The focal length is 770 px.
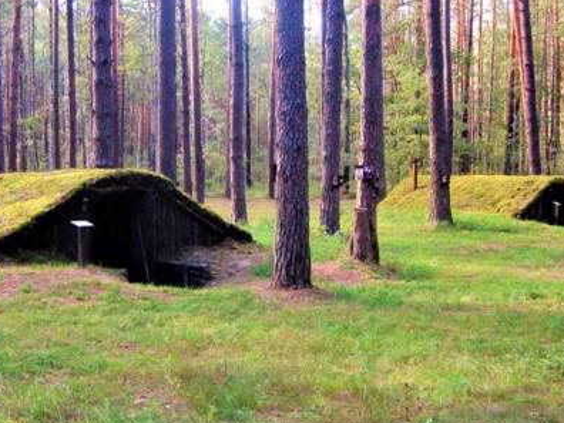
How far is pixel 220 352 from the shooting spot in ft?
23.0

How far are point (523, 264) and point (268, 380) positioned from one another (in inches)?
319

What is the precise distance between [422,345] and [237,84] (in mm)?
12399

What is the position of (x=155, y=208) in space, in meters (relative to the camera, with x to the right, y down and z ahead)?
(-2.22, -0.05, 13.37)

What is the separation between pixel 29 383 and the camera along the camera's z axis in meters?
5.82

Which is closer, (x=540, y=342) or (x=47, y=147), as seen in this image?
(x=540, y=342)

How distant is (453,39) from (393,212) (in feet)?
71.3

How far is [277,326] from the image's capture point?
7962 mm

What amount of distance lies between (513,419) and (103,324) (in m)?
4.45

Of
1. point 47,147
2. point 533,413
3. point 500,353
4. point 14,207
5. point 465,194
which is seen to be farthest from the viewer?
point 47,147

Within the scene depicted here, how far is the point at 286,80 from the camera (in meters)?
9.56

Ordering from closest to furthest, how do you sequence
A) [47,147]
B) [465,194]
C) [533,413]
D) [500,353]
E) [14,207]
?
[533,413]
[500,353]
[14,207]
[465,194]
[47,147]

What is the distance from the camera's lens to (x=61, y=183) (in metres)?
12.8

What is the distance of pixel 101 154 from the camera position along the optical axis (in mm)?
14276

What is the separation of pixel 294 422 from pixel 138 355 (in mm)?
2140

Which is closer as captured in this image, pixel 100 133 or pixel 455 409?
pixel 455 409

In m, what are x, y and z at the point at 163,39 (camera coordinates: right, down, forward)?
(-2.59, -3.75, 16.65)

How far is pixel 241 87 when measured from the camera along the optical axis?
18.6 meters

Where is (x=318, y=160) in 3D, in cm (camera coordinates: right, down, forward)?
(224, -320, 4831)

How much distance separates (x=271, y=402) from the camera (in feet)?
18.2

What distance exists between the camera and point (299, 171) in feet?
31.6

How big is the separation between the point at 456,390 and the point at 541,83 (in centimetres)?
3373

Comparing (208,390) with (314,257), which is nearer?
(208,390)
